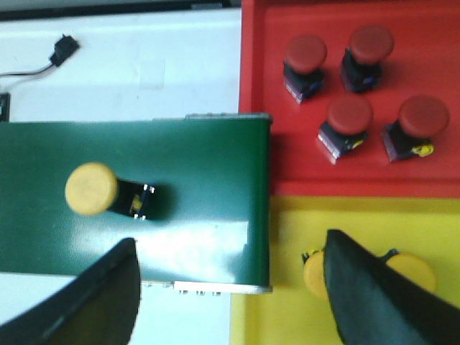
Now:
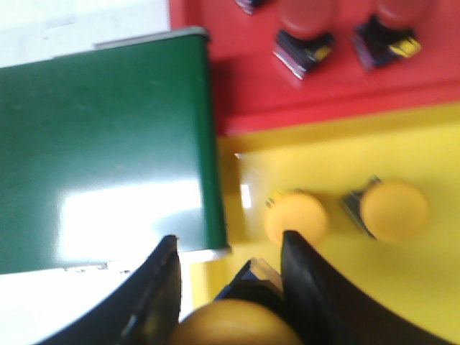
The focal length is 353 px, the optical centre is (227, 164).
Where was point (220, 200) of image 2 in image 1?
[266, 247]
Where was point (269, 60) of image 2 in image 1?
[313, 140]
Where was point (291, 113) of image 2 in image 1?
[328, 187]
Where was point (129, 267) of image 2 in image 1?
[187, 288]
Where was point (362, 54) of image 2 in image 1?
[389, 149]
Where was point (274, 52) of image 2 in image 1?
[319, 136]
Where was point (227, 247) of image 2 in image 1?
[268, 286]
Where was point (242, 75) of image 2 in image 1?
[290, 149]
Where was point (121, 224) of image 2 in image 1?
[187, 255]
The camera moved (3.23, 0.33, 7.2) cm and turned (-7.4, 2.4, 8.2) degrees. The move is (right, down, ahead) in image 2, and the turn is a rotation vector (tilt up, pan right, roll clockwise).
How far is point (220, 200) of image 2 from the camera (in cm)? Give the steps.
Same point in image 1: (266, 247)
Lens distortion: small
With the camera's turn undone = (266, 247) rotated by (7.4, -2.4, -8.2) degrees = (258, 195)
Disparity in x = 258 - 220 = 38 px
Pixels from centre = 258 - 227 = 31 px
Depth = (focal length * move right - pixels from centre * move ahead) / disparity = (353 * 3.23 - 31 * 7.2) / 38 = (1140.19 - 223.2) / 38 = 916.99 / 38 = 24.1 cm
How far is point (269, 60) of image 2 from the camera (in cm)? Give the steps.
Same point in image 1: (313, 140)
Lens distortion: small
With the camera's turn undone = (313, 140) rotated by (7.4, -2.4, -8.2) degrees = (291, 83)
Disparity in y = 83 - 60 = 23 px
Pixels from centre = 83 - 164 = -81 px
Depth = (focal length * move down - pixels from centre * move ahead) / disparity = (353 * 0.33 - (-81) * 7.2) / 23 = (116.49 - (-583.2)) / 23 = 699.69 / 23 = 30.4 cm
